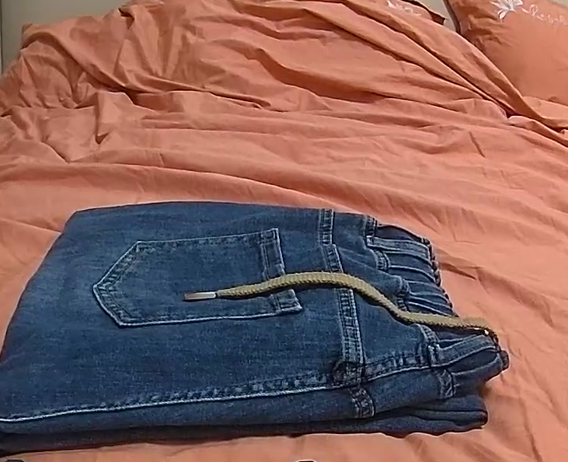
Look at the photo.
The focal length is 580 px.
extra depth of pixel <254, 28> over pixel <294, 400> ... 29.1 in
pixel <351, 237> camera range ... 18.6 in
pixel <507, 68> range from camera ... 48.3 in
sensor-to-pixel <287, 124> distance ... 33.0 in
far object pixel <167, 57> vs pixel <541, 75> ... pixel <541, 75>
